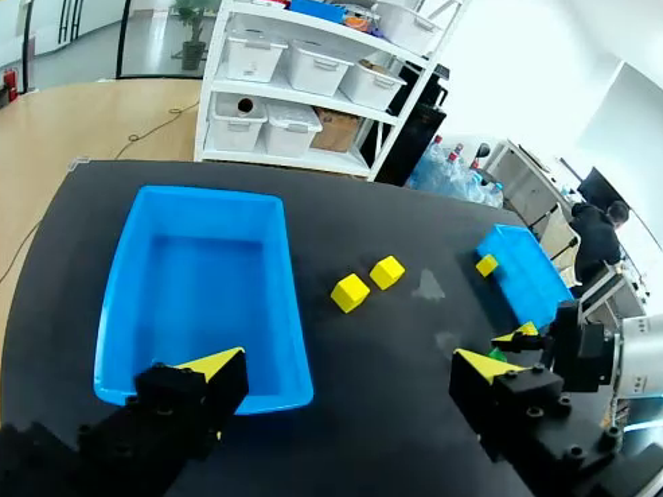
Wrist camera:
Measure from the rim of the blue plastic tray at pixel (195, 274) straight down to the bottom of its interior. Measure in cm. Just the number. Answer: 6.9
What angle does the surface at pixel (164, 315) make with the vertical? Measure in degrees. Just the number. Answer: 89
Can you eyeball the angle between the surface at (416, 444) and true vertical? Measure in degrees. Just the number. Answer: 90
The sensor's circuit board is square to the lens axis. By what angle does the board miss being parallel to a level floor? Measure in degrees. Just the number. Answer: 47
